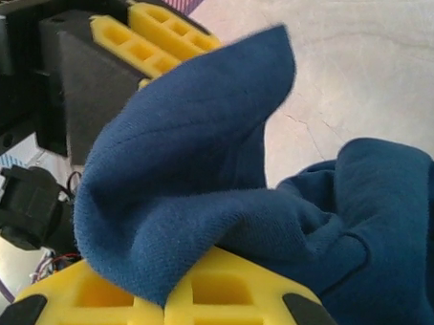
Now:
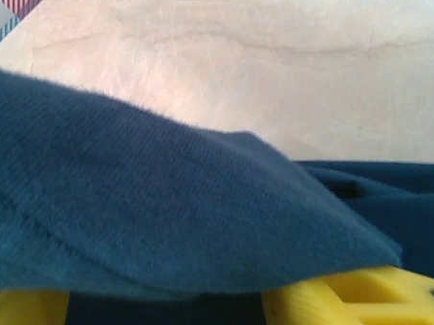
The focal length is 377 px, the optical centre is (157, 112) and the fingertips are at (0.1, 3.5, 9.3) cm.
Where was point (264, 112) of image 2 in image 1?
[419, 112]
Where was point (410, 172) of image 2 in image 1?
out of view
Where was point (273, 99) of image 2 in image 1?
[432, 100]
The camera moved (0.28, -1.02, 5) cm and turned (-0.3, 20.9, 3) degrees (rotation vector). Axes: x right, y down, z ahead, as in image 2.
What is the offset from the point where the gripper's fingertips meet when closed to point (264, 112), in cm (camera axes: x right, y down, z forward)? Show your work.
Same point in image 1: (419, 112)
Lens distortion: small, but there's too little parallax to triangulate reliably
Estimated depth ≈ 32.2 cm
Right of the camera = (x − centre x) × depth / focal length = (264 − 157) × 32.2 / 377 = 9.1 cm
Down from the camera = (y − centre y) × depth / focal length = (112 − 112) × 32.2 / 377 = 0.0 cm
From the fingertips = (right, down, depth) − fingertips = (9.1, 0.0, 32.2) − (0.1, 3.5, 9.3) = (9.0, -3.5, 22.9) cm
If I closed now, would that point be between the fingertips? no
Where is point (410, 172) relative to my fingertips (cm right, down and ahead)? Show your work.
Same point in image 1: out of view, so can't triangulate
Estimated depth ≈ 24.0 cm
Right of the camera ≈ 16.3 cm
Down from the camera ≈ 3.9 cm
From the fingertips = (right, down, depth) − fingertips = (16.3, 3.9, 24.0) − (0.1, 3.5, 9.3) = (16.2, 0.4, 14.7) cm
If I closed now, would that point be between the fingertips? no
